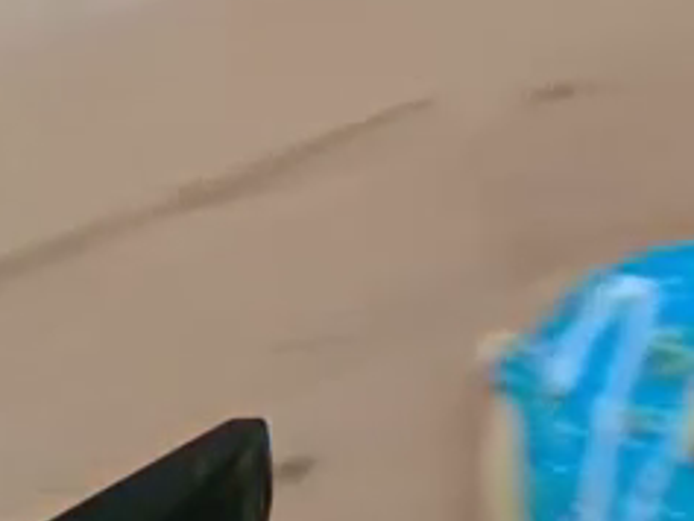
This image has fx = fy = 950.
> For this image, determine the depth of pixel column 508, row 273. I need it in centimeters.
18.2 cm.
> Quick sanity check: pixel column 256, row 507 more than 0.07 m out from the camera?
Yes.
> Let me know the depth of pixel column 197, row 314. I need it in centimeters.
17.8 cm.
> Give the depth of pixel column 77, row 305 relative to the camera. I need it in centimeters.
17.8 cm.
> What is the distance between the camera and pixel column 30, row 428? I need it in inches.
6.6 in.
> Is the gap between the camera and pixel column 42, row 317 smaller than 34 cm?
Yes.
